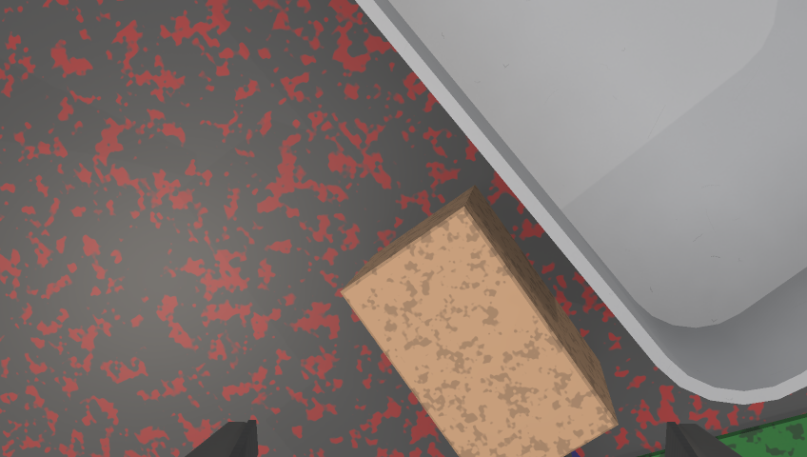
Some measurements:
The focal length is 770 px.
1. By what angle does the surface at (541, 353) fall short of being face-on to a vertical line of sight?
Approximately 0 deg
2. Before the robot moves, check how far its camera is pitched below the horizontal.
Approximately 77 deg
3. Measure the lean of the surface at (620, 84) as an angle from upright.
Approximately 90 deg
